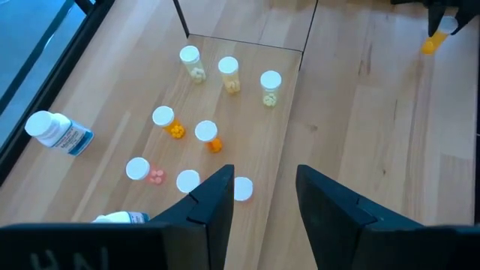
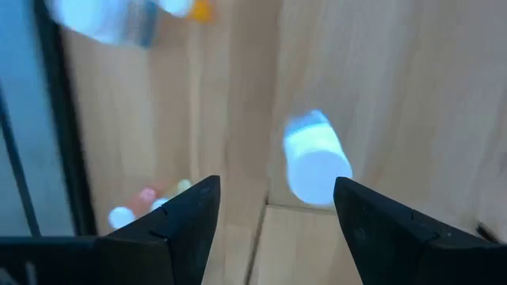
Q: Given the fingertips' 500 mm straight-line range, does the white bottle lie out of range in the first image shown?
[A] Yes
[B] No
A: [B]
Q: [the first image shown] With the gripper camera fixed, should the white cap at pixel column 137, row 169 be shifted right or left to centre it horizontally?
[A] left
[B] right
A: [B]
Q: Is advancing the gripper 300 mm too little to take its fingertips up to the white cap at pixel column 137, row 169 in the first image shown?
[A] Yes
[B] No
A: [B]
